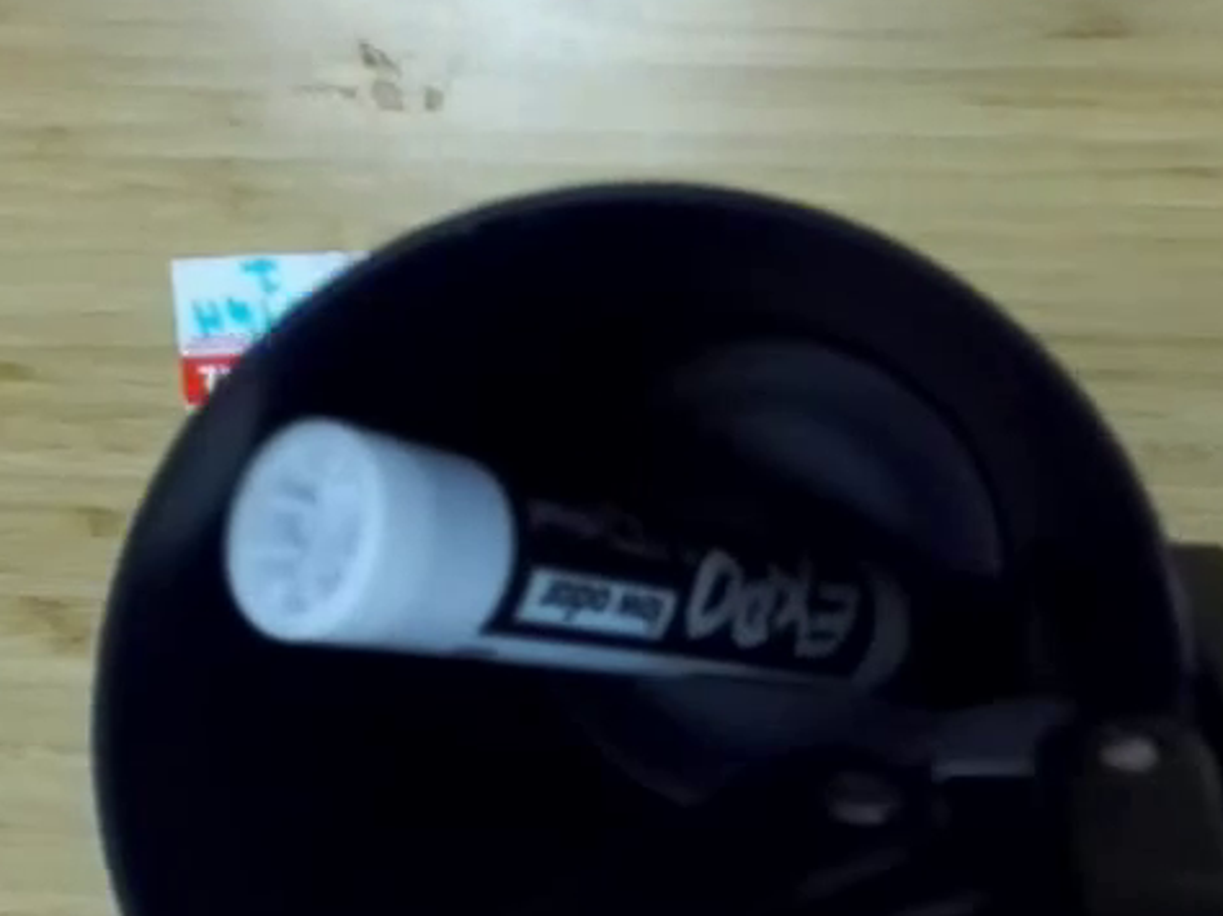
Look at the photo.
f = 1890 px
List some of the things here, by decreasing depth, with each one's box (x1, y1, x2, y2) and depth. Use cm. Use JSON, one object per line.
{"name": "red and white sticker", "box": [170, 250, 356, 405], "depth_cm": 46.8}
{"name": "white and black marker", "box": [224, 418, 911, 689], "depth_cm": 15.3}

